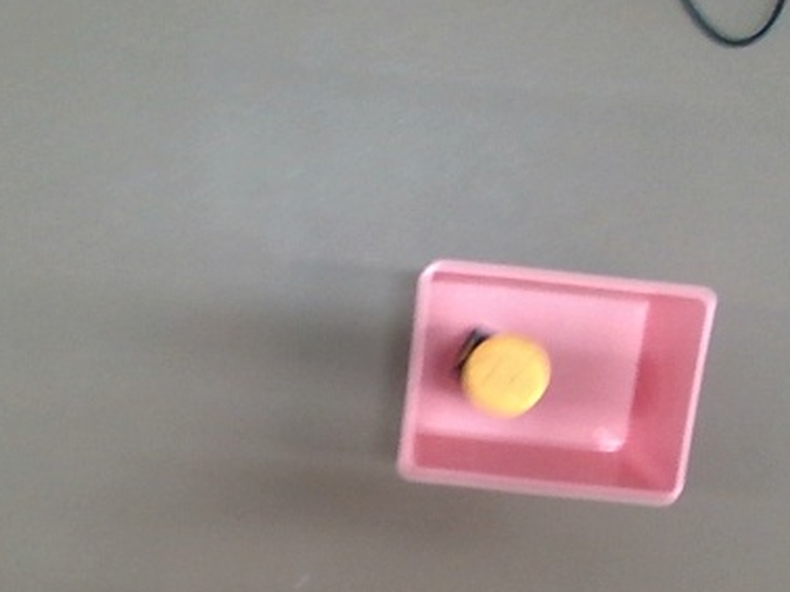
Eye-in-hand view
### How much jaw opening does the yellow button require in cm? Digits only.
4.0

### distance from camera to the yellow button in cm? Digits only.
39.4

